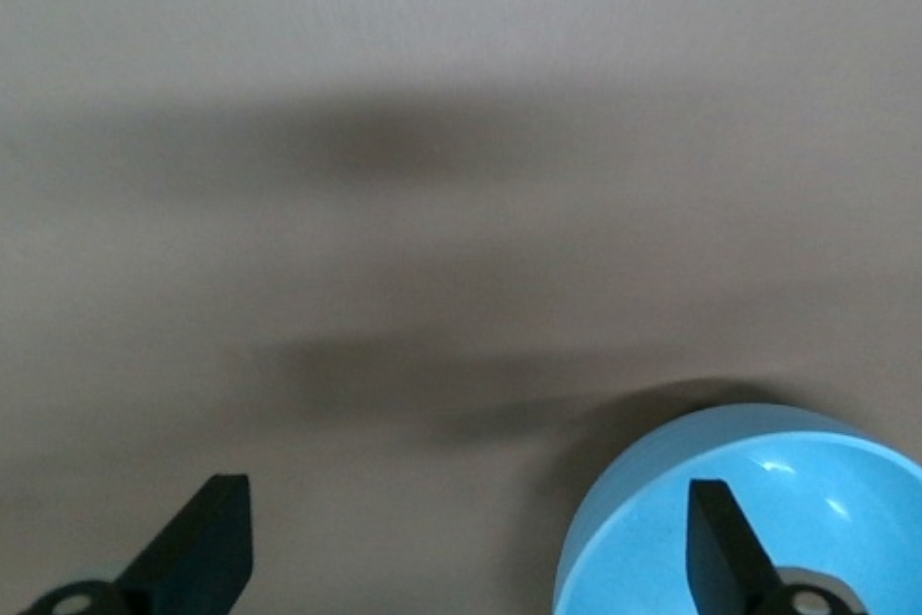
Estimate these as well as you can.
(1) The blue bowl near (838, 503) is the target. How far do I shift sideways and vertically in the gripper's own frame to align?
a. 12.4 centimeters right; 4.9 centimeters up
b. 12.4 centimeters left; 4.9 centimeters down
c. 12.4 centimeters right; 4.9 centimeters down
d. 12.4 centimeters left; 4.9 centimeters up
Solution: c
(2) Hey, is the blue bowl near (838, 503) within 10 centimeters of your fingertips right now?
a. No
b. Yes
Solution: a
